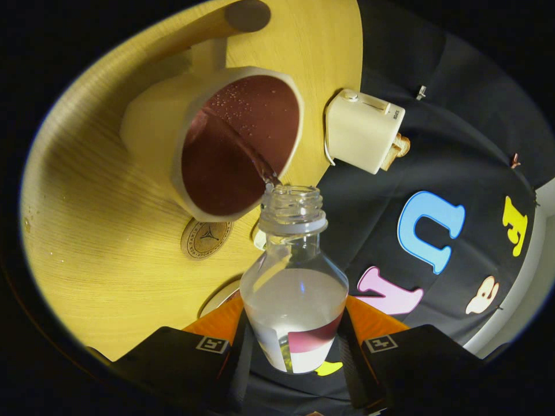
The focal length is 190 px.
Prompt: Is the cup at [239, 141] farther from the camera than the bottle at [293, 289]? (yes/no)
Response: Yes

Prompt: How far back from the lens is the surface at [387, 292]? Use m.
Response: 0.538

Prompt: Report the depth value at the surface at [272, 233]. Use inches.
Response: 3.3

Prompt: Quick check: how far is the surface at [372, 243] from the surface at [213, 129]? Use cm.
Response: 64.2

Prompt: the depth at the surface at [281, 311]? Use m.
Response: 0.077

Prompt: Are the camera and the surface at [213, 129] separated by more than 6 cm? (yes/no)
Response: Yes

